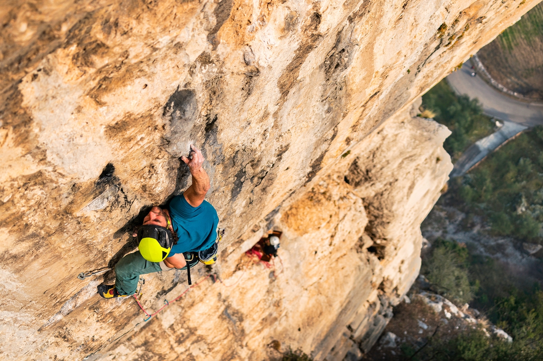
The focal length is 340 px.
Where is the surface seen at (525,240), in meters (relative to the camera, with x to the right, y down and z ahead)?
(14.62, 3.45, 19.75)

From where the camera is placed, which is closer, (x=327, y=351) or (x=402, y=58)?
(x=402, y=58)

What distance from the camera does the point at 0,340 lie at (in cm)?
318

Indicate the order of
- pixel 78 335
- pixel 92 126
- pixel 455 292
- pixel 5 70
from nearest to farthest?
pixel 5 70 → pixel 92 126 → pixel 78 335 → pixel 455 292

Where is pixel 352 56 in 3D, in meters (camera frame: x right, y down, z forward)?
(0.94, -1.44, 3.99)

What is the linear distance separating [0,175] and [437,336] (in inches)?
555

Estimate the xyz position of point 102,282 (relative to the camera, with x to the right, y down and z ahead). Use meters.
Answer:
(-1.91, 1.14, 3.86)

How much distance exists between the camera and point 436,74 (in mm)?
6441

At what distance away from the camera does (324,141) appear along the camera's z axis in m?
5.36

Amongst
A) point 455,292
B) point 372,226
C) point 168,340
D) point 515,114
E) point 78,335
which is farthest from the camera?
point 515,114

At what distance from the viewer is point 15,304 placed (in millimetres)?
3000

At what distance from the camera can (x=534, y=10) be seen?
25.6 metres

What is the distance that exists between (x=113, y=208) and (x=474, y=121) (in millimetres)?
25203

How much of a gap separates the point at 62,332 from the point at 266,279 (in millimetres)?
3901

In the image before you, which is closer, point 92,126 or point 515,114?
point 92,126

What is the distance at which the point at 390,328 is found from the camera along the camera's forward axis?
41.7ft

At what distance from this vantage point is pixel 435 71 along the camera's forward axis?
6309mm

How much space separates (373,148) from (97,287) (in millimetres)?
6254

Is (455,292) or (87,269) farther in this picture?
(455,292)

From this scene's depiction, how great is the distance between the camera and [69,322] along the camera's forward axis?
3.97m

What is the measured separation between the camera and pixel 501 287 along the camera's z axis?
57.6ft

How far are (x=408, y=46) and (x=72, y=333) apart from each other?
18.6 feet

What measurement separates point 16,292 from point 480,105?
26422 mm
